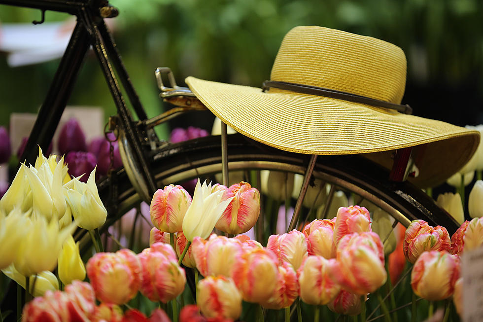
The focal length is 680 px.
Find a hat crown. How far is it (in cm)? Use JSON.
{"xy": [341, 62], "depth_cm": 100.4}
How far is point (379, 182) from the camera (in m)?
0.977
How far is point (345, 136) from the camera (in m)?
0.903
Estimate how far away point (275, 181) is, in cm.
112.9
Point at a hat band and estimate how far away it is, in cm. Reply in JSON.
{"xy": [335, 95], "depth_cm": 99.6}
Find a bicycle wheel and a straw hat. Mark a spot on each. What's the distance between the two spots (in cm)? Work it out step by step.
Bicycle wheel: pixel (283, 161), depth ≈ 100.3 cm
Straw hat: pixel (339, 105), depth ≈ 96.7 cm
Offset across the image ≈ 11.2 cm
Depth offset = 100.3 − 96.7 = 3.6 cm
Total distance = √(offset across the image² + depth offset²) = √(11.2² + 3.6²) = 11.8 cm
